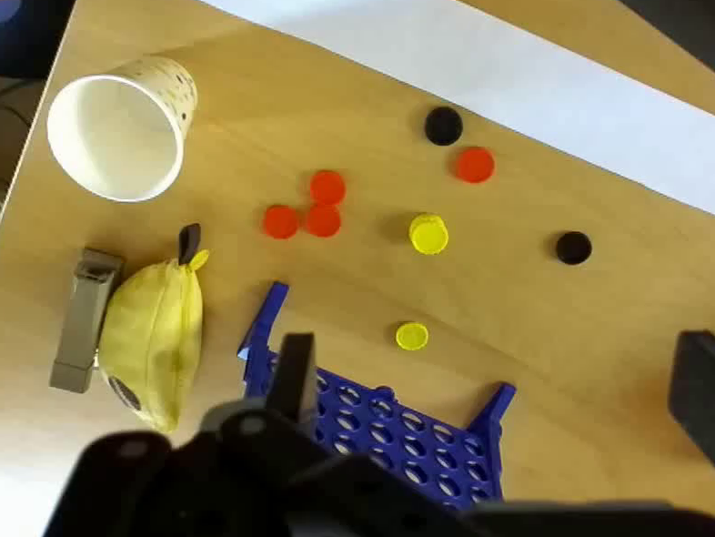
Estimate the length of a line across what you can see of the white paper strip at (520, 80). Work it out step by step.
Real size ~ 7.2 cm
Endpoints: (502, 125), (538, 38)
Size in the image = sqrt((538 - 502)**2 + (125 - 38)**2) = 94 px
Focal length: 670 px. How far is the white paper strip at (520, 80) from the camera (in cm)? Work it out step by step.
Distance = focal length * real size / size in the image = 670 * 7.2 / 94 = 51.3 cm
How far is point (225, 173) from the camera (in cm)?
58.6
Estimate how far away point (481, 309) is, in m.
0.655
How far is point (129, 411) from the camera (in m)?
0.736
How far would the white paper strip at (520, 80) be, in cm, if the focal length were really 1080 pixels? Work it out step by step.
Distance = focal length * real size / size in the image = 1080 * 7.2 / 94 = 82.7 cm
